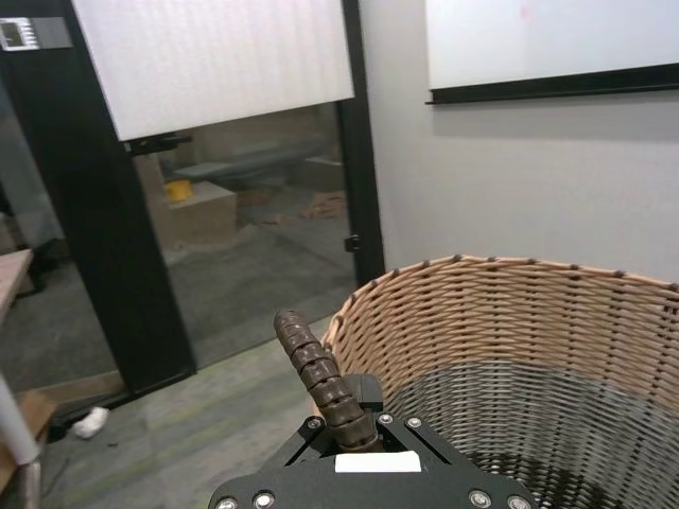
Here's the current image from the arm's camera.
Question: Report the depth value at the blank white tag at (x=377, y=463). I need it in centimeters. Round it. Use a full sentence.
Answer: The distance from the camera to the blank white tag at (x=377, y=463) is 11 cm.

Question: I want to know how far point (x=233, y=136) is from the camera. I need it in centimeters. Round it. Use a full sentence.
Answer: Point (x=233, y=136) appears at a camera distance of 166 cm.

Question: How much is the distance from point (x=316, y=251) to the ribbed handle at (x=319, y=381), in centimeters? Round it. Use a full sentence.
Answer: The straight-line distance between point (x=316, y=251) and the ribbed handle at (x=319, y=381) is 191 cm.

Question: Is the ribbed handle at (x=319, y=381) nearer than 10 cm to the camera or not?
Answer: No

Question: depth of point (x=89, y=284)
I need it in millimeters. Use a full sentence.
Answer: Measured from the camera, point (x=89, y=284) is 1522 mm away.

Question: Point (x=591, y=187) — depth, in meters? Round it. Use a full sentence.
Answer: The estimated depth of point (x=591, y=187) from the camera is 1.16 m.

